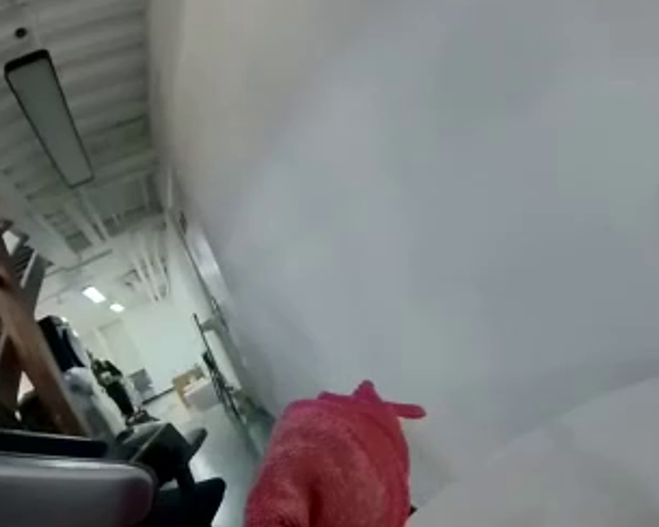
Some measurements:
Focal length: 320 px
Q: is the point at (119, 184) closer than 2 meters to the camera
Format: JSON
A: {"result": false}
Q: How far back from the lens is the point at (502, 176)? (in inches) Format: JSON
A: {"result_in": 17.7}
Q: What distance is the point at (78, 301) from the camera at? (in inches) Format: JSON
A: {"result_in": 143.7}
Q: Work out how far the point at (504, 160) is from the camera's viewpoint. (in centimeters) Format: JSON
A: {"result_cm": 44.1}
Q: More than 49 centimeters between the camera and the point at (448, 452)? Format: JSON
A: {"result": true}
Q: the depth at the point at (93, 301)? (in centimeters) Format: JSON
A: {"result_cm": 371.1}
